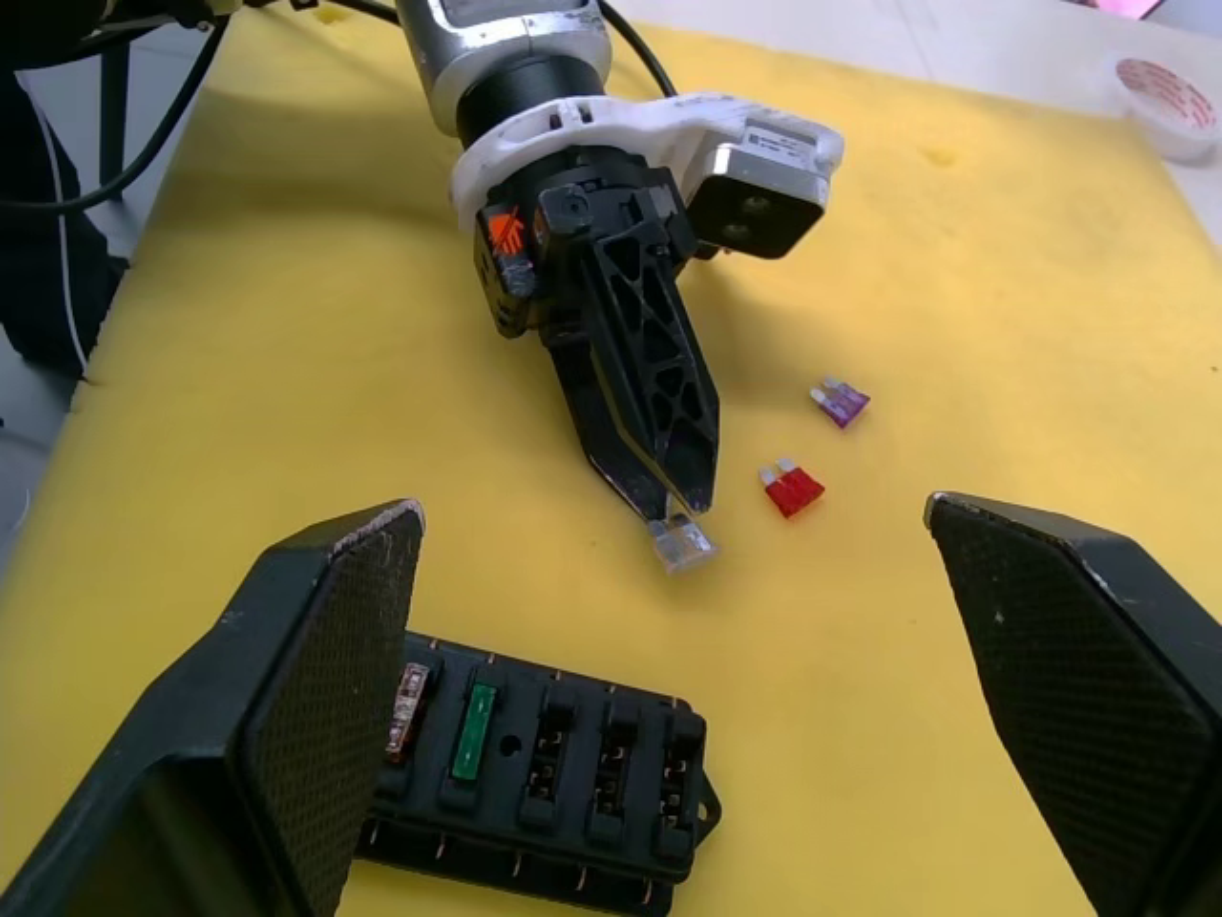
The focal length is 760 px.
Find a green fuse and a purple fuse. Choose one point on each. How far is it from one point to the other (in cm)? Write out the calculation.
Green fuse: pixel (482, 705), depth ≈ 16.6 cm
Purple fuse: pixel (837, 400), depth ≈ 28.4 cm
Difference across the image ≈ 13.6 cm
Depth difference = 28.4 − 16.6 = 11.8 cm
Distance = √(difference across the image² + depth difference²) = √(13.6² + 11.8²) = 18.0 cm
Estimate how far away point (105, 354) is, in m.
0.222
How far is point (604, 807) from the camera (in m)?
0.168
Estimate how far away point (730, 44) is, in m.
0.406
